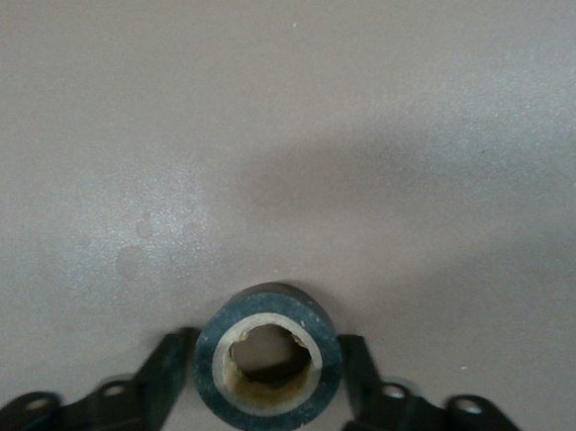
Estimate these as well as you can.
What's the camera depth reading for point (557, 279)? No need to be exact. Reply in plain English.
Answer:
I'd say 14 cm.
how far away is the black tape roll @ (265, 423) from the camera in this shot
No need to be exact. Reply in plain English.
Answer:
13 cm.
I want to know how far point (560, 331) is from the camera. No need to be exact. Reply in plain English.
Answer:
That's 15 cm.
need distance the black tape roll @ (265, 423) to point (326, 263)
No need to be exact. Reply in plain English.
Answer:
Straight line: 6 cm.
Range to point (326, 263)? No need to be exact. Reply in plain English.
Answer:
15 cm from the camera.
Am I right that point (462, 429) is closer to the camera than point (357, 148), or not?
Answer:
Yes.
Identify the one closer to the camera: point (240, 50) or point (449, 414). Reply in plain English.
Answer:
Point (449, 414), I think.
